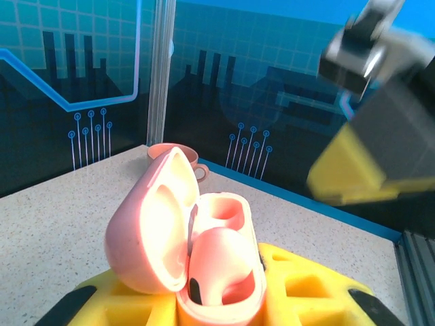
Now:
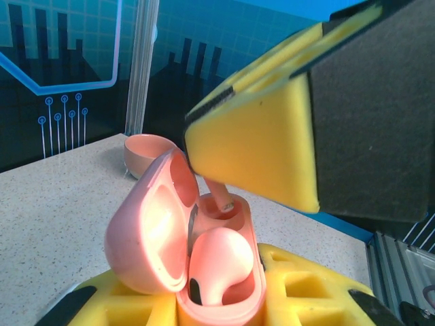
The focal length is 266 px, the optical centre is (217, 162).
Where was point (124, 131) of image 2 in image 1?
[145, 142]
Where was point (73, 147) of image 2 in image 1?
[99, 158]
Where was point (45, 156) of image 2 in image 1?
[74, 168]
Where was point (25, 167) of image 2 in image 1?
[57, 178]
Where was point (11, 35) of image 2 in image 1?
[45, 59]
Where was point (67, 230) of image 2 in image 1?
[98, 234]
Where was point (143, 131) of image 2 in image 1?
[164, 140]
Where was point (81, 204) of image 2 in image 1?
[109, 210]
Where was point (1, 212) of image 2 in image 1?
[39, 219]
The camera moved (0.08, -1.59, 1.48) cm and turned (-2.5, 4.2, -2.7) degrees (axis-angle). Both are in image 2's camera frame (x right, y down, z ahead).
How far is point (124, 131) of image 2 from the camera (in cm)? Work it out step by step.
Same point in image 1: (145, 142)
Lens distortion: small
Corrected for the turn = (145, 142) rotated by (2.5, -4.2, 2.7) degrees = (125, 126)
Shift in y = 126 - 131 = -5 px, too small to triangulate
Depth ≈ 81.2 cm
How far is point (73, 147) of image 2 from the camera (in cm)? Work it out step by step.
Same point in image 1: (99, 158)
Lens distortion: small
Corrected for the turn = (99, 158) rotated by (2.5, -4.2, 2.7) degrees = (75, 140)
Shift in y = 140 - 147 = -7 px, too small to triangulate
Depth ≈ 65.2 cm
